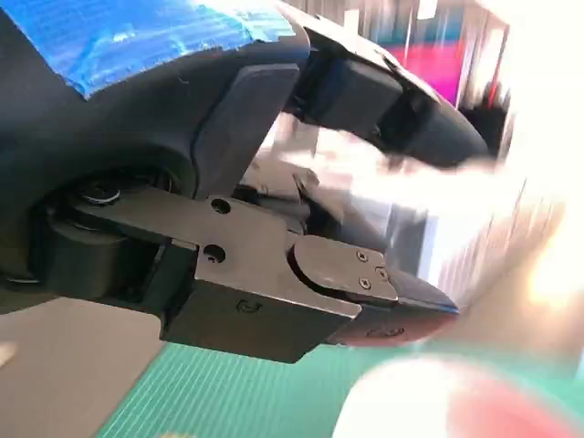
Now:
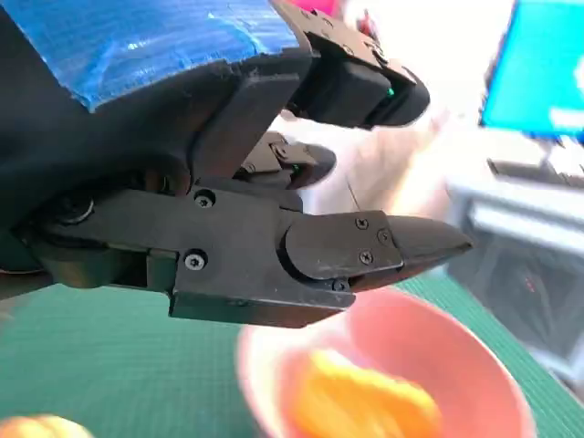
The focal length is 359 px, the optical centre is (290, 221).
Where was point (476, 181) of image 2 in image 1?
out of view
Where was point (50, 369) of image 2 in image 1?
[201, 391]
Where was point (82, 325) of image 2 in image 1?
[225, 358]
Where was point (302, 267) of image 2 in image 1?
moved
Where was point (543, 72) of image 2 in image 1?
out of view
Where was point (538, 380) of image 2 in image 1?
out of view
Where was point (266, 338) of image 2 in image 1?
[373, 399]
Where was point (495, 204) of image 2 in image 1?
out of view
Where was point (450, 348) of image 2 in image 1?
out of view
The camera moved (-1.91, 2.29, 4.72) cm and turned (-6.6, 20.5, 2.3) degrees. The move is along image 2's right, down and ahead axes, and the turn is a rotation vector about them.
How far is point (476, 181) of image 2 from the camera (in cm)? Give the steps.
In image 1: out of view, so can't triangulate
Depth by eye ≈ 90.7 cm
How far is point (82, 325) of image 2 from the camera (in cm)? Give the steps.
In image 1: (225, 358)
Lens distortion: small
Corrected for the turn = (225, 358) rotated by (6.6, -20.5, -2.3) degrees = (88, 333)
Disparity in y = 333 - 325 = 8 px, too small to triangulate
Depth by eye ≈ 36.5 cm
